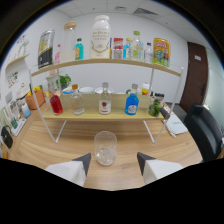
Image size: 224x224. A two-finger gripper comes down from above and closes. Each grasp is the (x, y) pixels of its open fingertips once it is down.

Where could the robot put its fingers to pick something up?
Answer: [[91, 144], [119, 143]]

